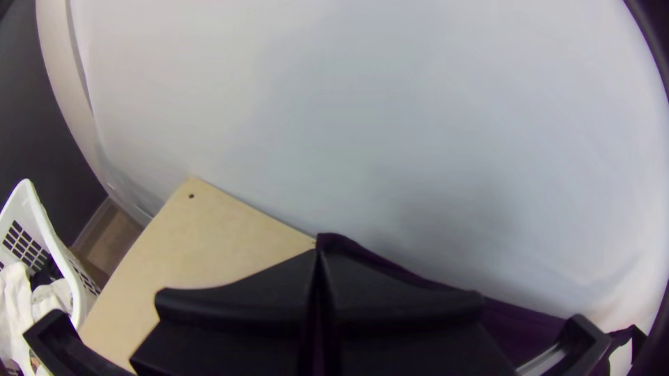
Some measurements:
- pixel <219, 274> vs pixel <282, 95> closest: Pixel <282, 95>.
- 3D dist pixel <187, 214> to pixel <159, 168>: 12.9 centimeters.
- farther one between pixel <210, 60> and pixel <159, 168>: Pixel <159, 168>.
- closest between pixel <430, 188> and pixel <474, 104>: Pixel <474, 104>.
